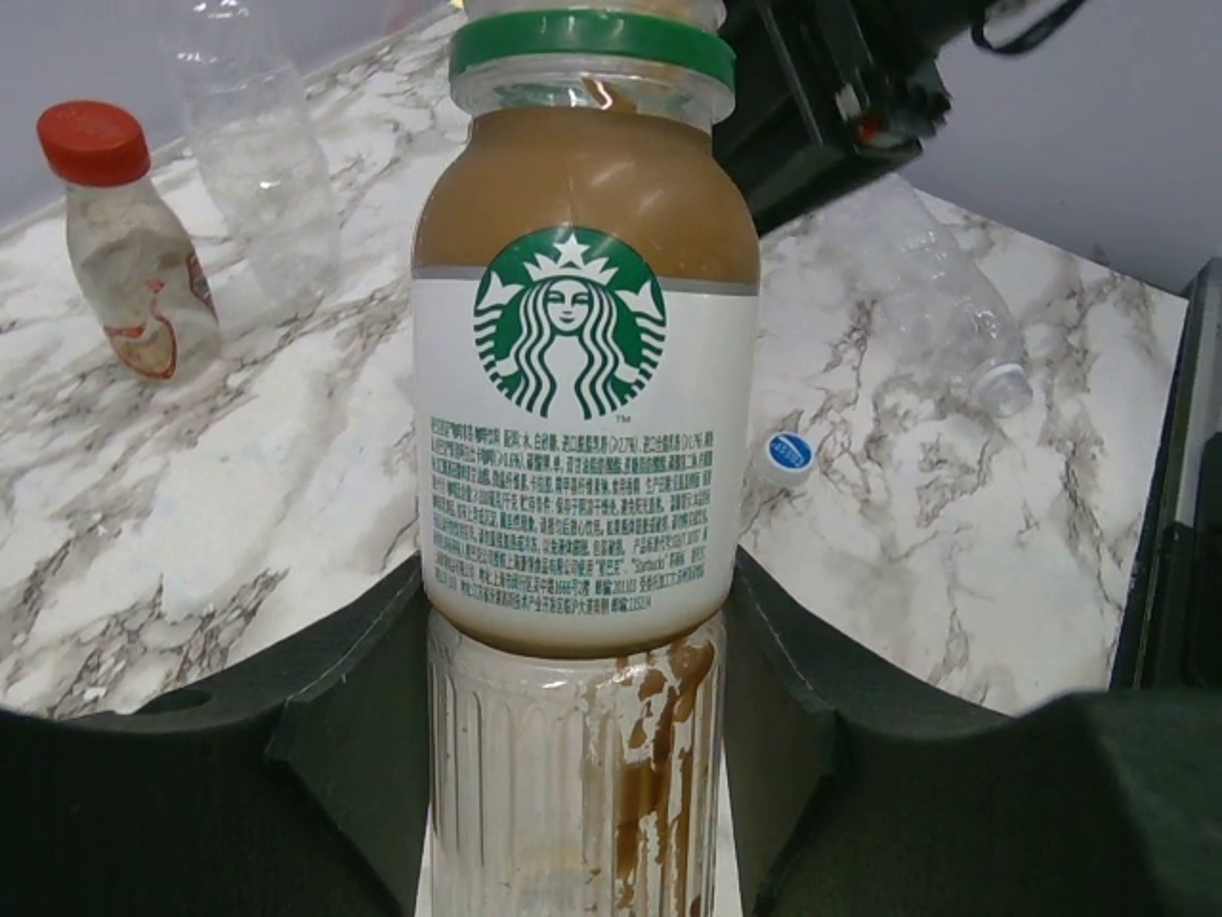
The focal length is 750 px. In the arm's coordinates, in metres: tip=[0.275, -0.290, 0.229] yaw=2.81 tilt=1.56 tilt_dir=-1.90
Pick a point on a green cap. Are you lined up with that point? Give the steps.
Green cap: pixel (608, 33)
Where the gripper would land, going straight down: (583, 562)
Error right in the picture ≈ -0.002 m
Error up in the picture ≈ 0.018 m
Picture right, in the arm's axes = (cos(yaw), sin(yaw)) = (cos(2.81), sin(2.81)) = (-0.946, 0.326)
Picture up, in the arm's axes = (-sin(yaw), cos(yaw)) = (-0.326, -0.946)
Move = error right × picture right + error up × picture up = -0.002 × (-0.946, 0.326) + 0.018 × (-0.326, -0.946) = (-0.004, -0.018) m
New position = tip + move = (0.275, -0.290) + (-0.004, -0.018) = (0.271, -0.308) m
Length of the move = √((-0.004)² + (-0.018)²) = 0.018 m
Lined up (within 0.02 m)? 0.018 < 0.02, so yes
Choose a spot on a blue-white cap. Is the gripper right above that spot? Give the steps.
Blue-white cap: pixel (787, 463)
Where the gripper would land, going straight down: (583, 562)
Error right in the picture ≈ 0.119 m
Error up in the picture ≈ 0.191 m
Picture right, in the arm's axes = (cos(yaw), sin(yaw)) = (cos(2.81), sin(2.81)) = (-0.946, 0.326)
Picture up, in the arm's axes = (-sin(yaw), cos(yaw)) = (-0.326, -0.946)
Move = error right × picture right + error up × picture up = 0.119 × (-0.946, 0.326) + 0.191 × (-0.326, -0.946) = (-0.175, -0.142) m
New position = tip + move = (0.275, -0.290) + (-0.175, -0.142) = (0.100, -0.432) m
Length of the move = √((-0.175)² + (-0.142)²) = 0.225 m
Lined up (within 0.02 m)? 0.225 ≥ 0.02, so no
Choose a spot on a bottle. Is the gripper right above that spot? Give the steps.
Bottle: pixel (138, 268)
Where the gripper would land, going straight down: (583, 562)
Error right in the picture ≈ -0.228 m
Error up in the picture ≈ 0.238 m
Picture right, in the arm's axes = (cos(yaw), sin(yaw)) = (cos(2.81), sin(2.81)) = (-0.946, 0.326)
Picture up, in the arm's axes = (-sin(yaw), cos(yaw)) = (-0.326, -0.946)
Move = error right × picture right + error up × picture up = -0.228 × (-0.946, 0.326) + 0.238 × (-0.326, -0.946) = (0.138, -0.299) m
New position = tip + move = (0.275, -0.290) + (0.138, -0.299) = (0.413, -0.589) m
Length of the move = √(0.138² + (-0.299)²) = 0.329 m
Lined up (within 0.02 m)? 0.329 ≥ 0.02, so no
